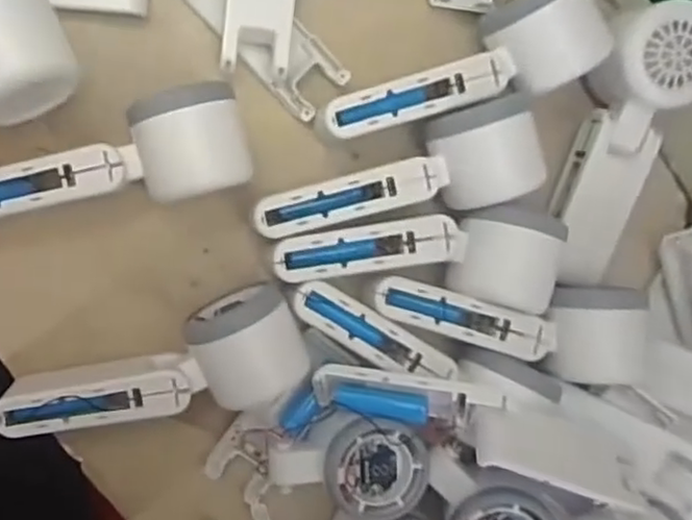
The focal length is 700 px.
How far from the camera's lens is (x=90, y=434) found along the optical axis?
391 millimetres

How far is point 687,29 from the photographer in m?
0.412

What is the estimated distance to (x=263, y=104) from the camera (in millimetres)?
409

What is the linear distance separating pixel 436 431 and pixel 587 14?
0.243 m

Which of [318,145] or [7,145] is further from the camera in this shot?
[318,145]

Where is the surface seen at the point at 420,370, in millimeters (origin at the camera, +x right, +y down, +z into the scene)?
(39, 62, 398)

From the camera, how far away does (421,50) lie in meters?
0.433

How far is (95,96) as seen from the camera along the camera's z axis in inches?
15.02

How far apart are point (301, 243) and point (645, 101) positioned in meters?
0.210

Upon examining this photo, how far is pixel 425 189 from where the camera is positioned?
0.390 metres

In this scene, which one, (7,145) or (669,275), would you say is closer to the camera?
(7,145)

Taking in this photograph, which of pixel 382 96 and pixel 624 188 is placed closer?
pixel 382 96

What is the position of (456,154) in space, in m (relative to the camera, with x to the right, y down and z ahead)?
(0.058, -0.058, 0.398)

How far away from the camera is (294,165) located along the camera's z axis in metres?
0.413

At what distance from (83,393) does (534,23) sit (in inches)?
12.31

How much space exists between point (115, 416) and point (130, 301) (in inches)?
2.76

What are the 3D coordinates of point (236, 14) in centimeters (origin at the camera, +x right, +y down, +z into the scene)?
(-6.2, -13.5, 37.9)

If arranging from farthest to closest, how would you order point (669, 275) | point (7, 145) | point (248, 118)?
1. point (669, 275)
2. point (248, 118)
3. point (7, 145)

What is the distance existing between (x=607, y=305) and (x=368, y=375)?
0.164 metres

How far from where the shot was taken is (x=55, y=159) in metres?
0.336

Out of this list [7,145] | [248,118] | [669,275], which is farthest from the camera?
[669,275]

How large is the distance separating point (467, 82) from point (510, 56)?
0.032m

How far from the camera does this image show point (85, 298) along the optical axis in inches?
15.19
